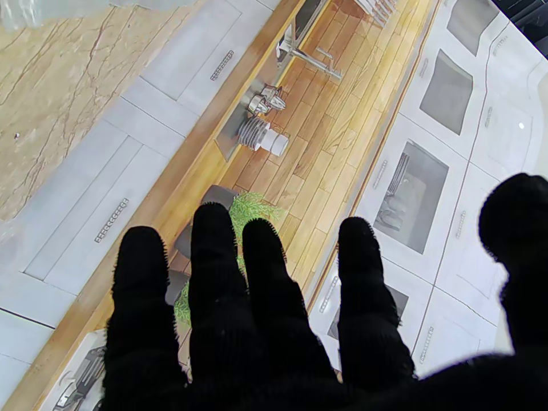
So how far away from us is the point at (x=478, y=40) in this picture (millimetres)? Approximately 859 millimetres.
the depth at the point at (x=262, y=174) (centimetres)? Looks like 58.9 centimetres.
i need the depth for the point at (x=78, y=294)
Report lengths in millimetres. It's 480 millimetres away.
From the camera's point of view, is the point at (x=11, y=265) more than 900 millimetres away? Nope.
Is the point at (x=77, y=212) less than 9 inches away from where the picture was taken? Nope.
